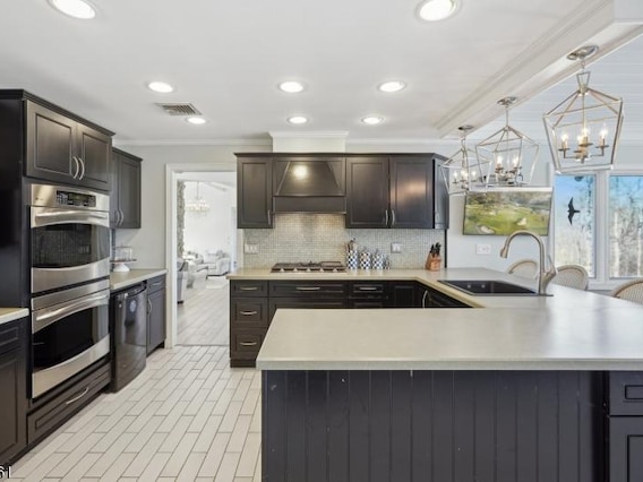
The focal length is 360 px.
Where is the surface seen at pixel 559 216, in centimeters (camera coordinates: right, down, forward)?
(294, -30, 449)

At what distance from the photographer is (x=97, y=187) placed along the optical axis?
288cm

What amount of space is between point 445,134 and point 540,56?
5.63 ft

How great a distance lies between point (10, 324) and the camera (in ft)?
6.61

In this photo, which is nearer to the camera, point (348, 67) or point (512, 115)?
point (348, 67)

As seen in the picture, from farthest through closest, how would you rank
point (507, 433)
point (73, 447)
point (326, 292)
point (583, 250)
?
1. point (583, 250)
2. point (326, 292)
3. point (73, 447)
4. point (507, 433)

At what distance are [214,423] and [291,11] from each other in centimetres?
272

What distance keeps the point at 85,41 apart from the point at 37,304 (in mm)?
1631

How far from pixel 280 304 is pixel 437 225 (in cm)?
203

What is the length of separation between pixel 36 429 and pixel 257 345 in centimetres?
189

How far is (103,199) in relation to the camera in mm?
2926

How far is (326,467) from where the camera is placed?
132 centimetres

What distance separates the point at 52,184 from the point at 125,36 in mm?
1098

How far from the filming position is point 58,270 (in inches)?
93.4

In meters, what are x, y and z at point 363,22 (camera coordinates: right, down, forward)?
(0.23, -1.17, 1.92)

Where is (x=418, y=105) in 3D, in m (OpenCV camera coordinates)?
(0.87, -1.22, 3.25)

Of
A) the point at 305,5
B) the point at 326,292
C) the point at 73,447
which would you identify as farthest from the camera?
the point at 326,292

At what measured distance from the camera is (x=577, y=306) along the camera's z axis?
2.14m

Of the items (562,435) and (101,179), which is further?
(101,179)

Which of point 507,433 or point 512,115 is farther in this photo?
point 512,115

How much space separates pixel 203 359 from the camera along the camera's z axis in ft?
13.0

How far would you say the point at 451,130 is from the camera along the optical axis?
146 inches

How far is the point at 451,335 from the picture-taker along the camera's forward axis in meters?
1.54
